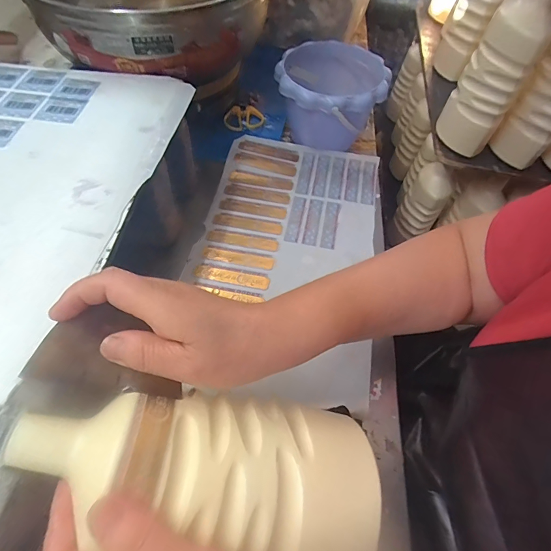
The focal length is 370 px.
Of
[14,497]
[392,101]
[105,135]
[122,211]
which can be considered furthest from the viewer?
[392,101]

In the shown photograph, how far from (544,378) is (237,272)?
32.1 centimetres

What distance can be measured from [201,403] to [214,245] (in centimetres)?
27.3

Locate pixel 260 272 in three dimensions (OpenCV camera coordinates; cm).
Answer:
(-1.9, -0.4, 45.9)

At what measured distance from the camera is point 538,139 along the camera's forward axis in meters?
0.53

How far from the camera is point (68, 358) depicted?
0.748 ft

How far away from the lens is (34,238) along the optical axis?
32.0 centimetres

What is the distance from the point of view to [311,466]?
23.4cm

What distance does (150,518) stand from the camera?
7.50 inches

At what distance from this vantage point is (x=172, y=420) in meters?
0.22

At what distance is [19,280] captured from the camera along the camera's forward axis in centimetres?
30.0

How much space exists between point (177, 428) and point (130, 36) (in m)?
0.42

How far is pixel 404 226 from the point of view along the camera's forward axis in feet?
2.58

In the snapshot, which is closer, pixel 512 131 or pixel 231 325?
pixel 231 325

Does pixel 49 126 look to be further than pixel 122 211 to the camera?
Yes

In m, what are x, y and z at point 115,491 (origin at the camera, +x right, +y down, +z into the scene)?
(-0.083, 0.112, 0.191)

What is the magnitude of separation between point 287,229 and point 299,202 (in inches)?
2.18

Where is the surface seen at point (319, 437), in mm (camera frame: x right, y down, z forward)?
(30, 110, 251)

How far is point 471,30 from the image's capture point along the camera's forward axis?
66.5cm

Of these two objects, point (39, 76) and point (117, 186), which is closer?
point (117, 186)

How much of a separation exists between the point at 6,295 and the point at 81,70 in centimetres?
31.8

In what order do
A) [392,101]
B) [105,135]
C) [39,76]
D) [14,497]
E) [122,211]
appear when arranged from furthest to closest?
[392,101] → [39,76] → [105,135] → [122,211] → [14,497]

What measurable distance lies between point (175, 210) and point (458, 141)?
1.469ft
